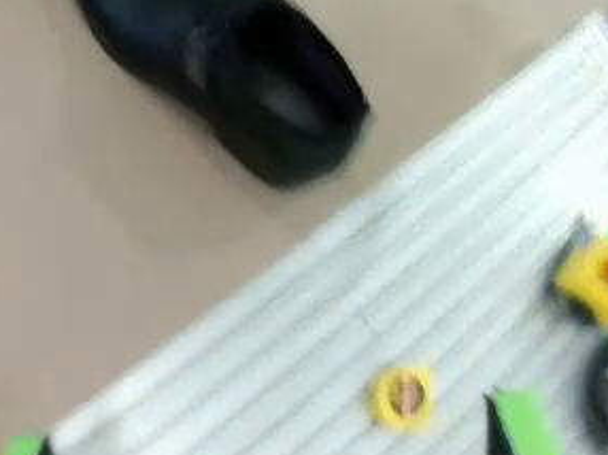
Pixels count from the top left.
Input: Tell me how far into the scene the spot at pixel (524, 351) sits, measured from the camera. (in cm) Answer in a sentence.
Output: The spot at pixel (524, 351) appears at a camera distance of 78.5 cm.
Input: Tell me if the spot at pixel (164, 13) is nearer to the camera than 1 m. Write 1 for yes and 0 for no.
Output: 1
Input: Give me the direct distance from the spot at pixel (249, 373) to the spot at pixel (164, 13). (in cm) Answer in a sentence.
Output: distance from the spot at pixel (249, 373) to the spot at pixel (164, 13) is roughly 32.2 cm
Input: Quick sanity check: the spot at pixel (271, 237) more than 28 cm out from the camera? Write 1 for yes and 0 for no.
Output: 1
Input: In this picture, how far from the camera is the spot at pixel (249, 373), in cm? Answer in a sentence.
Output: The distance between the lens and the spot at pixel (249, 373) is 66.2 cm.
